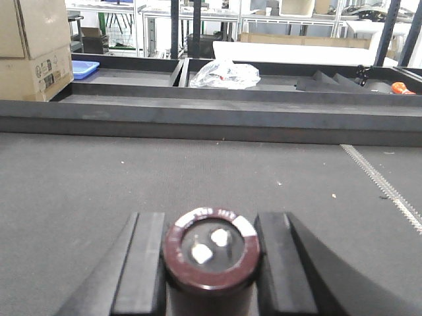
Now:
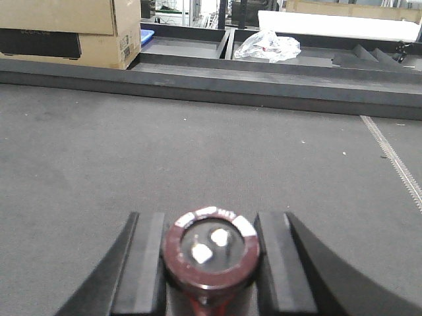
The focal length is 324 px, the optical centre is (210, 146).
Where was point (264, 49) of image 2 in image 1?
[221, 77]
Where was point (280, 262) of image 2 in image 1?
moved
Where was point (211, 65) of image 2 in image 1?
[160, 94]
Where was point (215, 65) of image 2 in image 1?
[165, 94]
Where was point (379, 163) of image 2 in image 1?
[380, 206]
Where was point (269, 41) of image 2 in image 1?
[226, 69]
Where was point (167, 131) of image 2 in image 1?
[96, 180]
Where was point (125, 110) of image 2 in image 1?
[40, 154]
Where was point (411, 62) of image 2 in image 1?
[373, 86]
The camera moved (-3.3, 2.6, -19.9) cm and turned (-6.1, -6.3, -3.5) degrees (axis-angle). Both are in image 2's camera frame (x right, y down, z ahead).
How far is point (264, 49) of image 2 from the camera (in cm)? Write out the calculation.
Match in image 1: (221, 77)
Lens distortion: small
Corrected for the turn = (221, 77) rotated by (6.1, 6.3, 3.5) degrees = (263, 41)
Disparity in y = 41 - 49 = -8 px, too small to triangulate
Estimated depth ~ 150.3 cm
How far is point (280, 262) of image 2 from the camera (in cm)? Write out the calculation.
Match in image 1: it moved, so can't triangulate
Estimated depth ~ 8.7 cm
